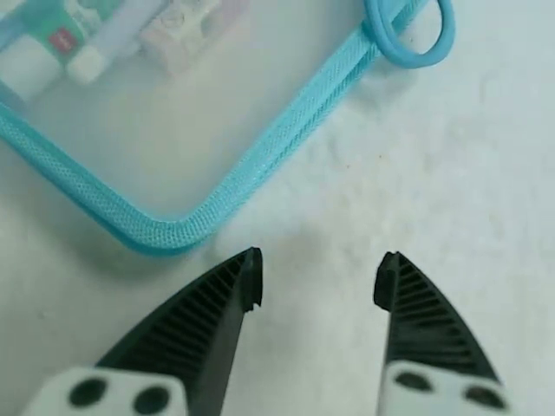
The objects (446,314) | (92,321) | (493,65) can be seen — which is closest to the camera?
(446,314)

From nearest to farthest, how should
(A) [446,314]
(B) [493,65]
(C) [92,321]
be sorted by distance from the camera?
(A) [446,314] → (C) [92,321] → (B) [493,65]

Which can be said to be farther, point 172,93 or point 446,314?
point 172,93

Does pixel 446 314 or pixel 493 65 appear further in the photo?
pixel 493 65

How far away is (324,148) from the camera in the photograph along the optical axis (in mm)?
195

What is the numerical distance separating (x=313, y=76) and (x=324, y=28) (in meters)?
0.036

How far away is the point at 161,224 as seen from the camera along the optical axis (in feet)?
0.546

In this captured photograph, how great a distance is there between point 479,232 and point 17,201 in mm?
214

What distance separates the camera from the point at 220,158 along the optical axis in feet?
0.620

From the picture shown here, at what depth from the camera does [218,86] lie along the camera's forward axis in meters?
0.201

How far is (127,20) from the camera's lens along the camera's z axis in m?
0.202

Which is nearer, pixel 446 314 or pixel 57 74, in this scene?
pixel 446 314

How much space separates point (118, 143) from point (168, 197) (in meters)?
0.038

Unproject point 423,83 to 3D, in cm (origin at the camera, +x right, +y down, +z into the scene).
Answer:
(7.4, -6.7, 21.1)

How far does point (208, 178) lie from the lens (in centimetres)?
18.5

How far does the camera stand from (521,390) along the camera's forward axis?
0.539 ft

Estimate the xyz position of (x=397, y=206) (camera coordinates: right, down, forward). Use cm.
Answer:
(5.4, -0.1, 18.9)

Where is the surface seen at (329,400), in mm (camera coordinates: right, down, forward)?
(18, 78, 159)

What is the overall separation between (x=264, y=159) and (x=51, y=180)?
9.4 cm

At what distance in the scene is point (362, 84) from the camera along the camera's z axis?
207 millimetres

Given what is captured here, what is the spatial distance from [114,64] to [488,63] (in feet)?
0.657

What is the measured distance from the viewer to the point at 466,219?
0.190 m

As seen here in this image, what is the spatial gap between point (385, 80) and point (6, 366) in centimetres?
21.6
